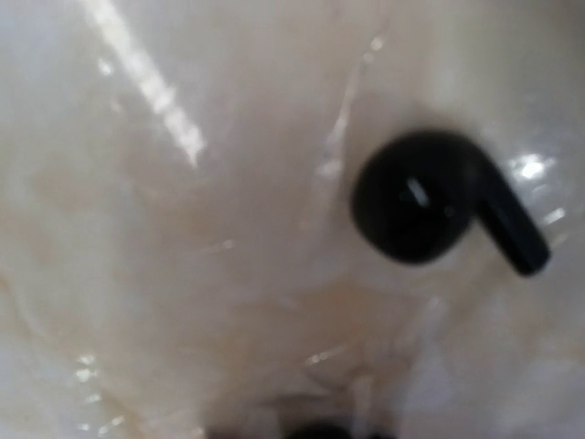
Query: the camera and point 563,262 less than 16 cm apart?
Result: yes
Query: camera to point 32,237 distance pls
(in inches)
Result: 2.9 in
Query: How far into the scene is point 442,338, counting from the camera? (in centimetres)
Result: 7.6 cm
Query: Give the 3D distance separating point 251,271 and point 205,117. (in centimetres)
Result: 2.5 cm
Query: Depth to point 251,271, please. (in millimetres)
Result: 73 mm
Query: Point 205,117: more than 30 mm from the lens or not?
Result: yes
